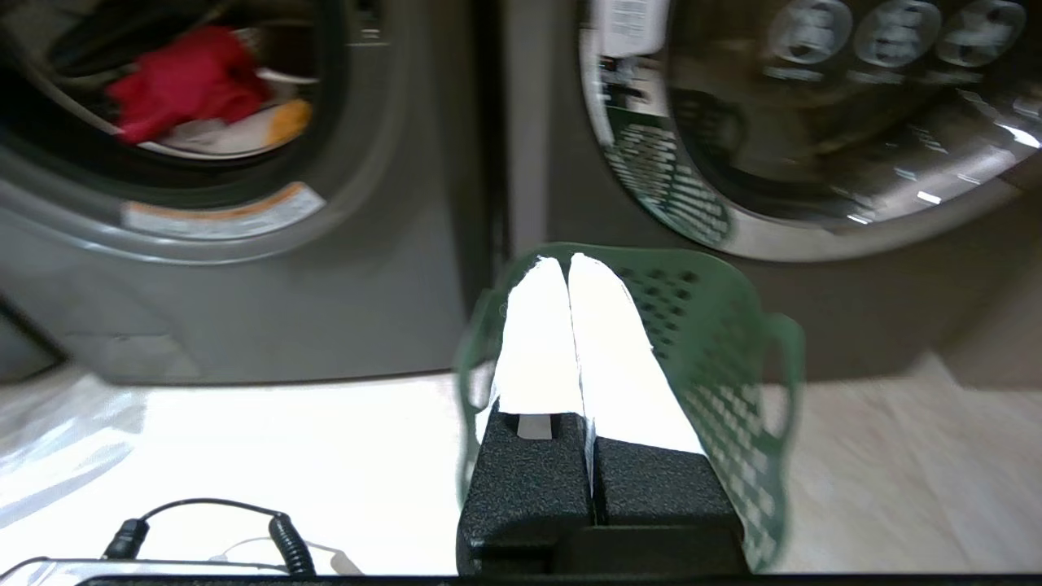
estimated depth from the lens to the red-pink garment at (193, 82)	64 cm
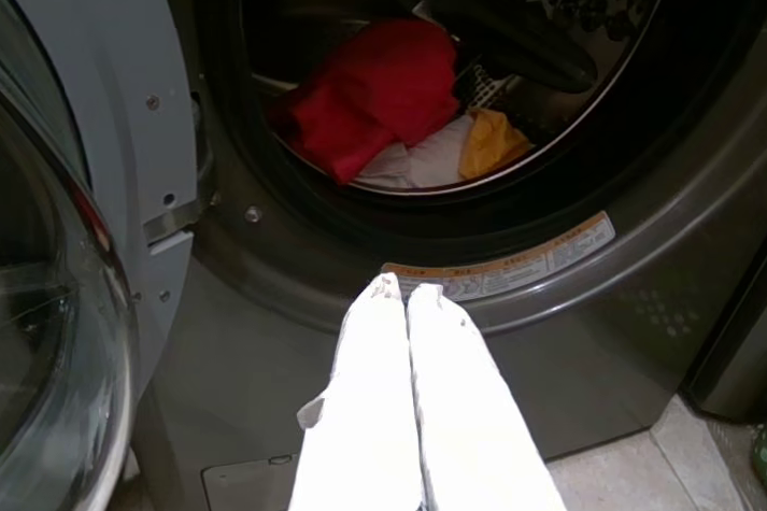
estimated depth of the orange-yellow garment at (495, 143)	72 cm
